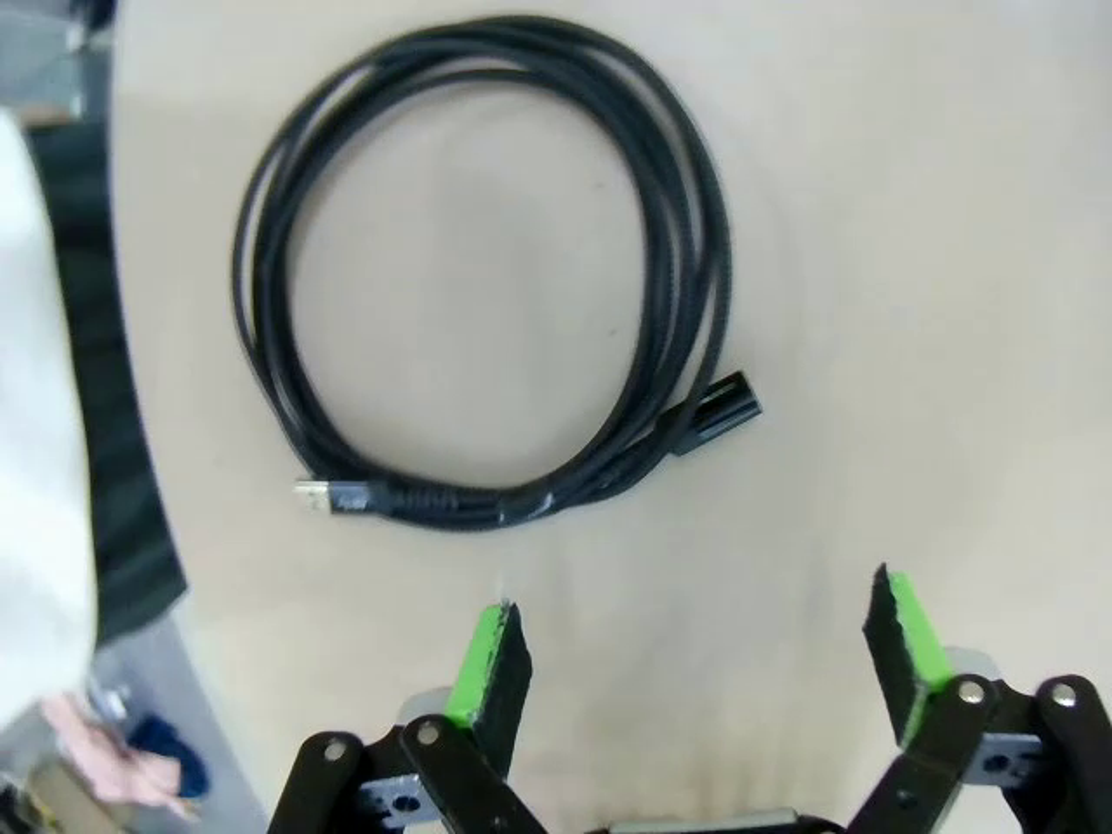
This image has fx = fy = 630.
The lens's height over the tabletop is 132 millimeters.
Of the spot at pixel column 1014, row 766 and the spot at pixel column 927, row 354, the spot at pixel column 1014, row 766 is higher.
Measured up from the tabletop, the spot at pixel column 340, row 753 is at 75 millimeters.
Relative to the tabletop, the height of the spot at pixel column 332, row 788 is 83 millimeters.
